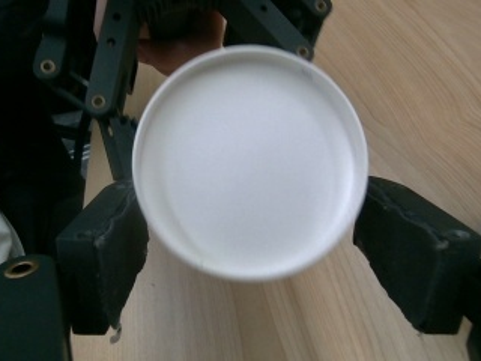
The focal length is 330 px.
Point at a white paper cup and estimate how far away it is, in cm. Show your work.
Location: (250, 149)
Opposite edges: (166, 81), (331, 246)
Span in pixels = √((331 - 166)² + (246 - 81)²) = 233 px
True span ≈ 5.5 cm
Depth = focal length × true span / span in pixels = 330 × 5.5 / 233 = 7.8 cm
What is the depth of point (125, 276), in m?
0.08
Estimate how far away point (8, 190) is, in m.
0.34
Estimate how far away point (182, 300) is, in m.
0.21
